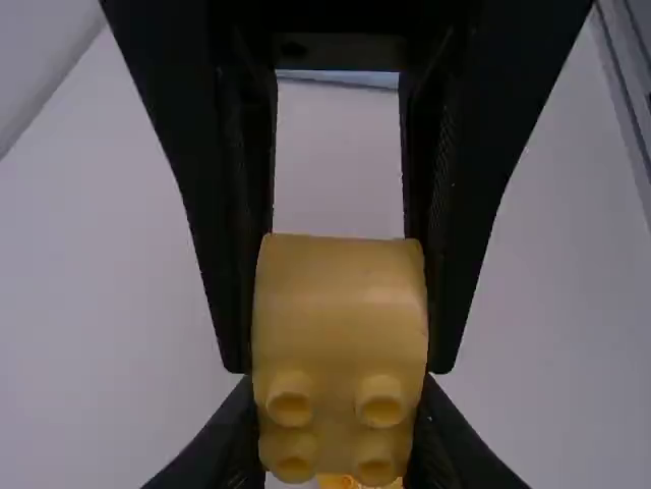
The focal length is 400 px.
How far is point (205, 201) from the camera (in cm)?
6.1
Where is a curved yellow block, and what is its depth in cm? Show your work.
Position in the image: (341, 317)
Endpoints: (252, 358), (425, 366)
Span in pixels = sqrt((425 - 252)^2 + (366 - 358)^2) = 173 px
True span ≈ 3.1 cm
Distance = focal length * true span / span in pixels = 400 * 3.1 / 173 = 7.2 cm
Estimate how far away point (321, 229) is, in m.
0.38
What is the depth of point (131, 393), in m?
0.30
